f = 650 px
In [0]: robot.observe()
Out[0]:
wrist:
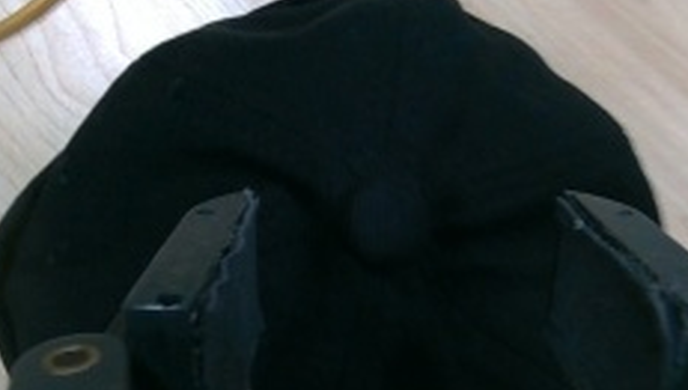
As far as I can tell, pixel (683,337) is 7 cm from the camera.
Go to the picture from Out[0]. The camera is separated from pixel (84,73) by 23 cm.
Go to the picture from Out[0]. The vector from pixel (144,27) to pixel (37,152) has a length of 6 cm.
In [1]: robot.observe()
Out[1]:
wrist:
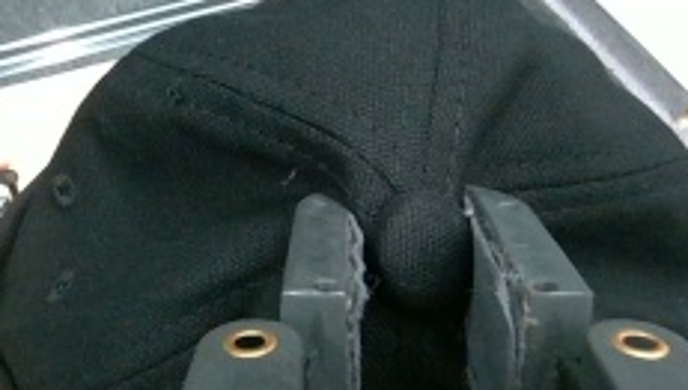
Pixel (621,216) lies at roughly 12 cm from the camera.
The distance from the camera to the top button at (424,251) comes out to 10 cm.
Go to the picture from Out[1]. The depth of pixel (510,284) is 8 cm.
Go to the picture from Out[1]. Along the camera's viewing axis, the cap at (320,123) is 11 cm out.
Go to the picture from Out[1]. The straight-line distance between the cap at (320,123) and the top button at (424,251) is 3 cm.
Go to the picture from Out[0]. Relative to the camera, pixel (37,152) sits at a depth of 23 cm.
